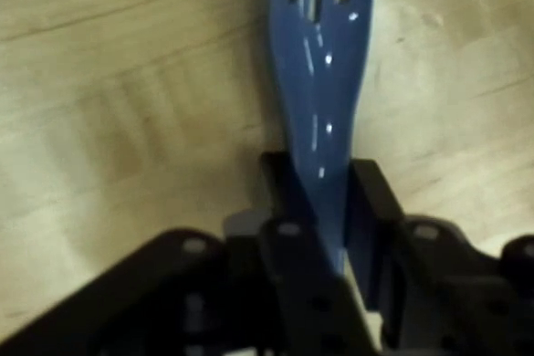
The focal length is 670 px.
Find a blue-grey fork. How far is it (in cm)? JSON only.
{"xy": [318, 11], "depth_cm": 16.3}
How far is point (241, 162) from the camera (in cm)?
17.8
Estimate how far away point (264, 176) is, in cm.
16.3
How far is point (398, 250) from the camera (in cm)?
13.2
